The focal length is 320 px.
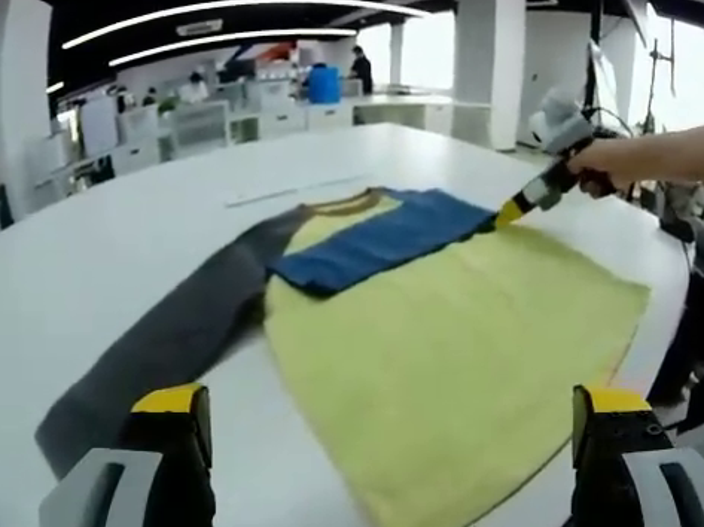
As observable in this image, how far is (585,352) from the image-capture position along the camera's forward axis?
204mm

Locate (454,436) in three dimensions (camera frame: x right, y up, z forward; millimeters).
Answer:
(60, -108, 166)

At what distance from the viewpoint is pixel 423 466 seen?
153 mm

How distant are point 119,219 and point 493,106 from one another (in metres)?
4.390

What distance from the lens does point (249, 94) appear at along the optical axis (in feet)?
7.411

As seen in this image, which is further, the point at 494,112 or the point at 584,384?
the point at 494,112

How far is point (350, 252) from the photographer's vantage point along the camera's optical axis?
351 mm

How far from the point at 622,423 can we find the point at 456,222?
0.363 meters

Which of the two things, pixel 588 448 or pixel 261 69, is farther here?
pixel 261 69

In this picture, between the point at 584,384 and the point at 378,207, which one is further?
the point at 378,207

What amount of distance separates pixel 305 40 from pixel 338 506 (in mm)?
7498

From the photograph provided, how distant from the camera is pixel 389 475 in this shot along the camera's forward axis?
15.0 cm

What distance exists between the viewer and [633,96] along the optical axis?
2.530 metres

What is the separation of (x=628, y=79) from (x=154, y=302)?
5.181m

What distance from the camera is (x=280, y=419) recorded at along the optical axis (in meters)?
0.187

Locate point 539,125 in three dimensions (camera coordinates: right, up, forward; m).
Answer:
(0.234, 0.176, 0.322)

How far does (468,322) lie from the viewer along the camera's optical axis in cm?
25.2
